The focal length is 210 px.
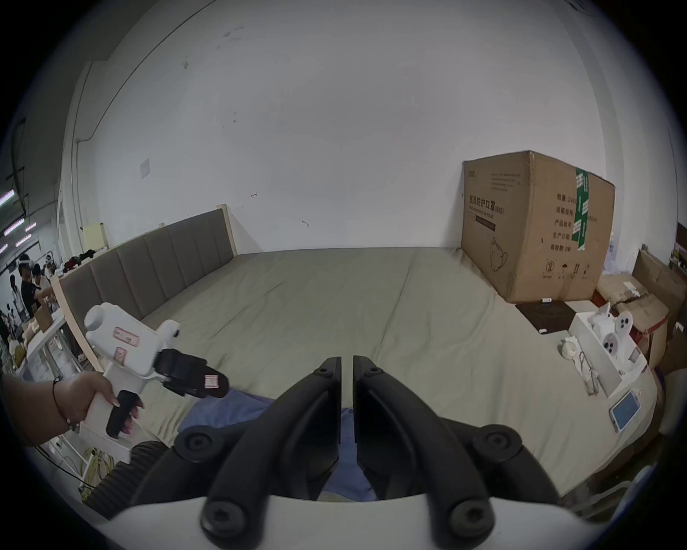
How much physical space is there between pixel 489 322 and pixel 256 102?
1.610m

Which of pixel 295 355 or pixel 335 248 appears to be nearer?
pixel 295 355

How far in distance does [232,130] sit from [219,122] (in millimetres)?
155

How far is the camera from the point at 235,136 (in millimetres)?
1031

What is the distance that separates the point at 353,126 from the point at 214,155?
98.6 centimetres

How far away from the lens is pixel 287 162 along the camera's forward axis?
1.071m

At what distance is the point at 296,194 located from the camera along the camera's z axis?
1.147 m

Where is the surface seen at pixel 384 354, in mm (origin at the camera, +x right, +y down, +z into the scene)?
(94, 182, 443)

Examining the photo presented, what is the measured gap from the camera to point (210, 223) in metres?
1.113

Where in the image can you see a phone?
[623, 409]

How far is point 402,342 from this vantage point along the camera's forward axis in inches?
18.55

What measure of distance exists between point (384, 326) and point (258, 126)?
1318 mm

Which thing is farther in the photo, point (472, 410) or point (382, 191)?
point (382, 191)

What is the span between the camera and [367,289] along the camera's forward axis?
0.733 metres

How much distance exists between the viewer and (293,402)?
0.066m

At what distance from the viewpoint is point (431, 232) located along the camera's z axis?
1.092 meters

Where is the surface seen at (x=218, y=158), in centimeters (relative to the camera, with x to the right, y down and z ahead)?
(-86.8, -81.1, 111.1)

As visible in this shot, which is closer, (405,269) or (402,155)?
(405,269)
